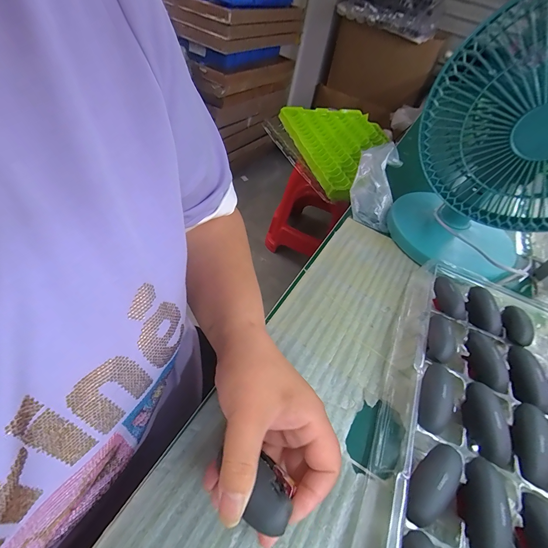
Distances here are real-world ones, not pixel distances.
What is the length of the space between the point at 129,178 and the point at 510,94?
36.8cm

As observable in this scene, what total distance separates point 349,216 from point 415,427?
12.67 inches

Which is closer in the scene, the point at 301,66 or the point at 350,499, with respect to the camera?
the point at 350,499

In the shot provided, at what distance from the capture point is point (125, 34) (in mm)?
155

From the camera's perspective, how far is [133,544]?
204 millimetres

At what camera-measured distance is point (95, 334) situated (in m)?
0.169

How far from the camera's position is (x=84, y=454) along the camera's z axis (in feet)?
0.605

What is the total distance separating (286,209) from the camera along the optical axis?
1.308m

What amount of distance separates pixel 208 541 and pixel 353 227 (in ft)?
1.373

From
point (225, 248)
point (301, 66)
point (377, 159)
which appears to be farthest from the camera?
point (301, 66)

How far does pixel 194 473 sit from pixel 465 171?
0.433 metres

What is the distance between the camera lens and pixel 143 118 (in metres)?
0.174

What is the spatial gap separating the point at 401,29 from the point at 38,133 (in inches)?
78.02

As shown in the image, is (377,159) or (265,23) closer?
(377,159)

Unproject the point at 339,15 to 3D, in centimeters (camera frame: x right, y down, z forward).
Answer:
(35.5, -140.7, 158.9)

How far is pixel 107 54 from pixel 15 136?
65mm

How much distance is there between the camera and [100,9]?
0.146m

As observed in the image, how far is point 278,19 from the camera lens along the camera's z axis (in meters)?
1.403

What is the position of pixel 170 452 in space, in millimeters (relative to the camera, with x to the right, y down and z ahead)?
(-87, 149, 243)

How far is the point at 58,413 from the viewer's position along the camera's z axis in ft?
0.541

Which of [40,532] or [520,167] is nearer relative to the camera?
[40,532]

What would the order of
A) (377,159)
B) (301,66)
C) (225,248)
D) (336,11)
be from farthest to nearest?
1. (301,66)
2. (336,11)
3. (377,159)
4. (225,248)

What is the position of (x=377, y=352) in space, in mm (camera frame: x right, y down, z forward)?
(117, 88, 331)
